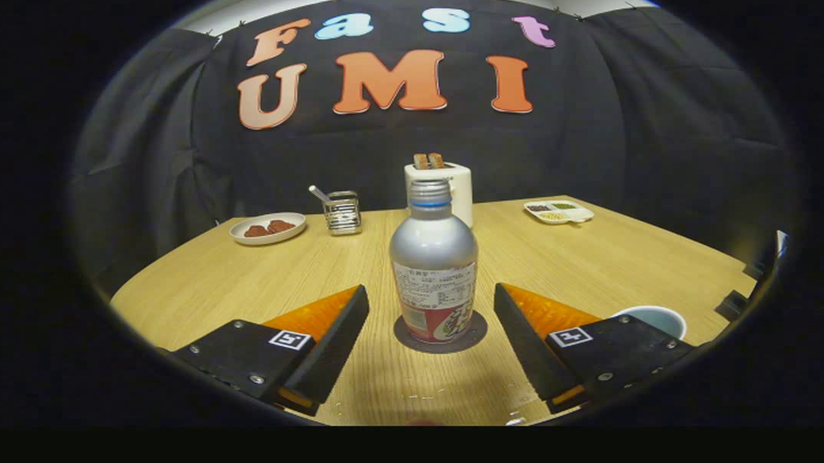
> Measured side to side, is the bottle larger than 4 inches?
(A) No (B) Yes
(A)
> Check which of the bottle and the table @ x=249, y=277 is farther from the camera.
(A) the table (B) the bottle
(A)
